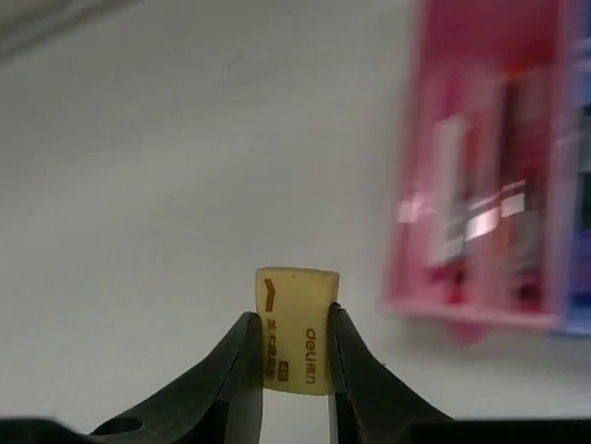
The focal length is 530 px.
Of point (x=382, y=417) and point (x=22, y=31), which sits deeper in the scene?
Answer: point (x=22, y=31)
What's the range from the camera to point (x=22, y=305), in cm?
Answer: 38.9 cm
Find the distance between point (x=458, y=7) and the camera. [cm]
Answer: 27.1 cm
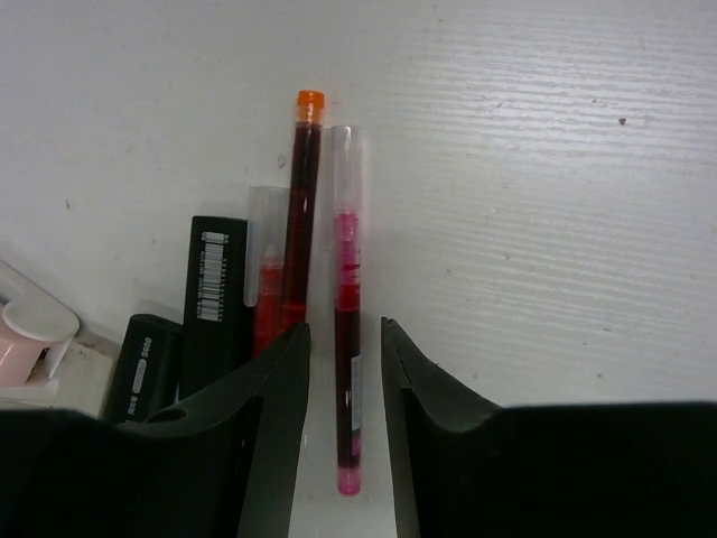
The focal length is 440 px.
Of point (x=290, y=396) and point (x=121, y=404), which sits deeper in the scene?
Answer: point (x=121, y=404)
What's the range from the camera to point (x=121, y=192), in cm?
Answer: 17.3 cm
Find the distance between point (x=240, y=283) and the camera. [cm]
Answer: 16.2 cm
